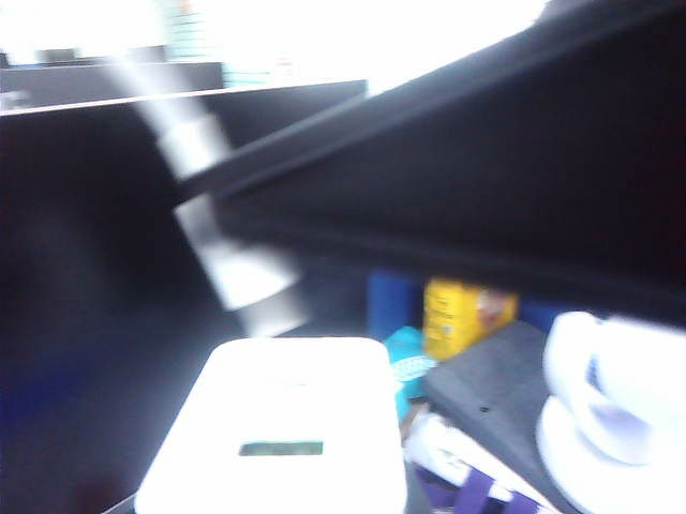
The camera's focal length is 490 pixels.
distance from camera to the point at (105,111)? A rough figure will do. 35 centimetres.
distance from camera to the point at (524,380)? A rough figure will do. 73 centimetres.
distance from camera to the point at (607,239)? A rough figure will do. 6 centimetres.
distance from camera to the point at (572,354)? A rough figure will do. 53 centimetres.
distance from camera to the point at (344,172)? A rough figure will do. 6 centimetres.
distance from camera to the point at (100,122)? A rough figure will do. 35 centimetres.
